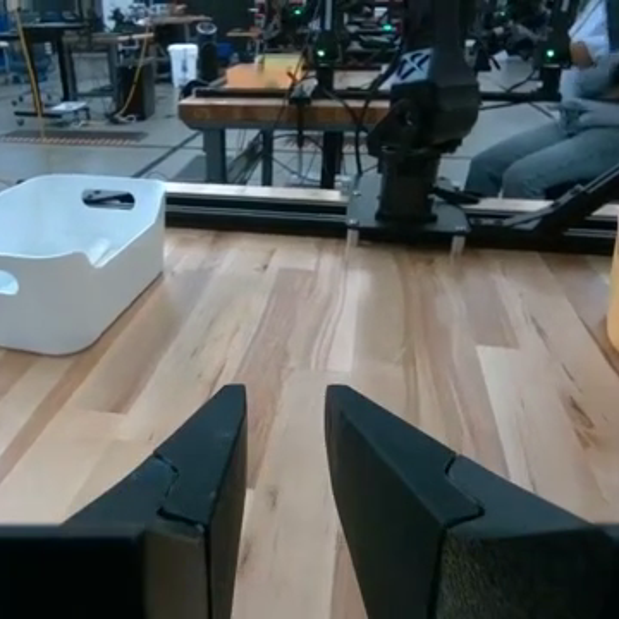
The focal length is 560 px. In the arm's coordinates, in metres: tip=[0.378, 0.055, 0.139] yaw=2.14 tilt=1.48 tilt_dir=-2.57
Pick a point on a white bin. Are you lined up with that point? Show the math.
White bin: pixel (40, 258)
Spot straight below the gripper: below the picture
Gap right in the picture ≈ -0.145 m
Gap up in the picture ≈ 0.256 m
Picture right, in the arm's axes = (cos(yaw), sin(yaw)) = (cos(2.14), sin(2.14)) = (-0.539, 0.842)
Picture up, in the arm's axes = (-sin(yaw), cos(yaw)) = (-0.842, -0.539)
Move = gap right × picture right + gap up × picture up = -0.145 × (-0.539, 0.842) + 0.256 × (-0.842, -0.539) = (-0.137, -0.260) m
New position = tip + move = (0.378, 0.055) + (-0.137, -0.260) = (0.241, -0.205) m
Distance to move = √((-0.137)² + (-0.260)²) = 0.294 m
Lined up (within 0.02 m)? 0.294 ≥ 0.02, so no
